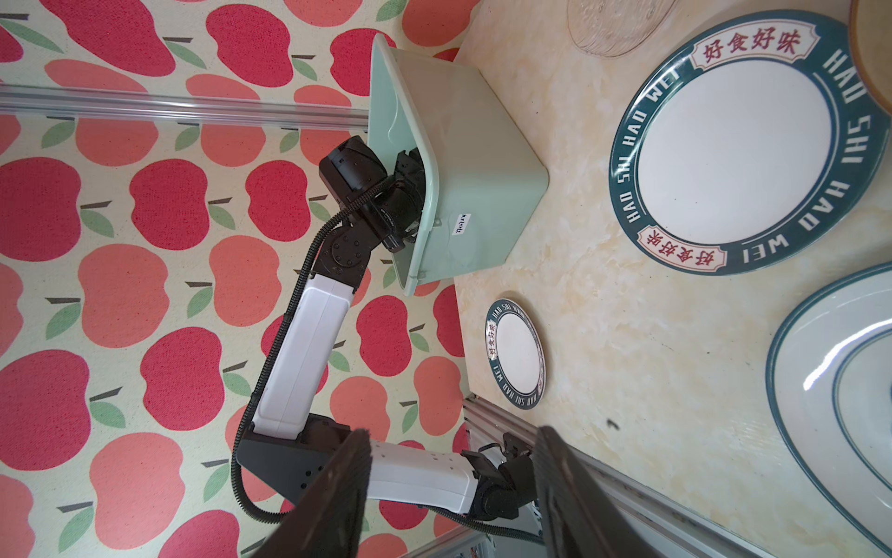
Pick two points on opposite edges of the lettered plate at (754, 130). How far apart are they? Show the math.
Physical span ~ 17.4 cm
Opposite edges: (692, 39), (794, 253)
Apparent span = sqrt((794 - 692)**2 + (253 - 39)**2) = 237 px
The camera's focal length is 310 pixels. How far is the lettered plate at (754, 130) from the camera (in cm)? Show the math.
Distance = focal length * physical span / apparent span = 310 * 17.4 / 237 = 22.8 cm
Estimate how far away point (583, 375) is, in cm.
42.6
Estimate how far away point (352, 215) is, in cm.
37.9
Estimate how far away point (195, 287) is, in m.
0.651
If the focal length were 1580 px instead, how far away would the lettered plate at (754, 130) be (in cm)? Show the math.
Distance = focal length * physical span / apparent span = 1580 * 17.4 / 237 = 116.0 cm
